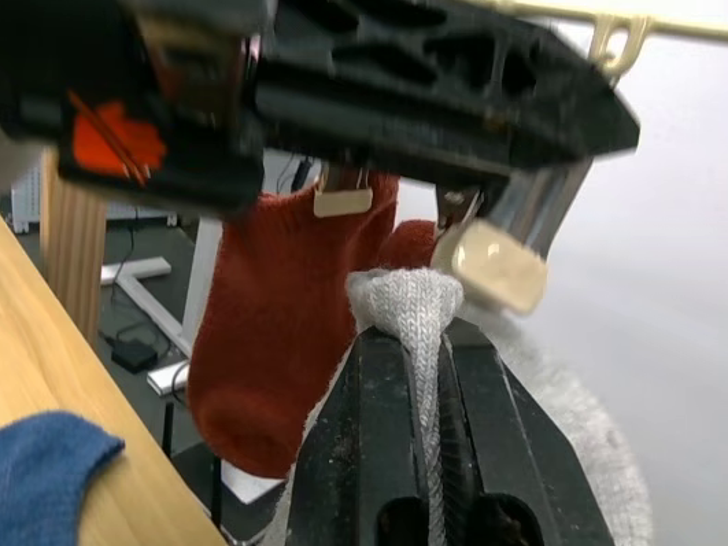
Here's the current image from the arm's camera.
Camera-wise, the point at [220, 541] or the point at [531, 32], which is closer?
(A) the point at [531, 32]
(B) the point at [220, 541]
(A) the point at [531, 32]
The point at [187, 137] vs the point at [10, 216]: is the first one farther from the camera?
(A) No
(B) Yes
(A) No
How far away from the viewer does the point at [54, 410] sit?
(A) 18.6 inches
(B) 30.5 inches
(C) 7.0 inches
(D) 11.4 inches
(D) 11.4 inches
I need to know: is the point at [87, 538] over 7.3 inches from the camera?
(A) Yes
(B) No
(A) Yes
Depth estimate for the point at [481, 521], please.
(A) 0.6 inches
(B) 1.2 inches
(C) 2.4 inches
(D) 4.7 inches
(C) 2.4 inches
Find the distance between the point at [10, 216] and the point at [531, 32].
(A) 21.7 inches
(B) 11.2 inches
(A) 21.7 inches
